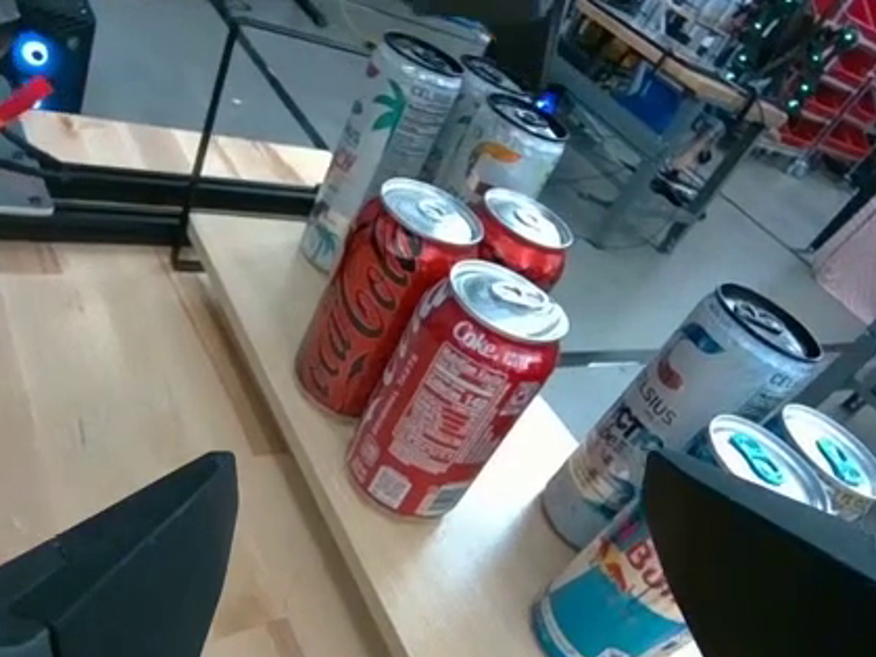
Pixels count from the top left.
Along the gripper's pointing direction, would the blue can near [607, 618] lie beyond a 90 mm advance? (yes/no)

yes

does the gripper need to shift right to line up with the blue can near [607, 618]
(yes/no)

yes

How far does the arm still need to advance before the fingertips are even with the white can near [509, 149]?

Around 0.325 m to go.

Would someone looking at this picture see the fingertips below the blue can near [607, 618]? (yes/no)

No.

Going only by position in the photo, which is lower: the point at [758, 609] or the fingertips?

In the photo, the point at [758, 609] appears lower than the fingertips.

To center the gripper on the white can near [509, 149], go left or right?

Easy: right.

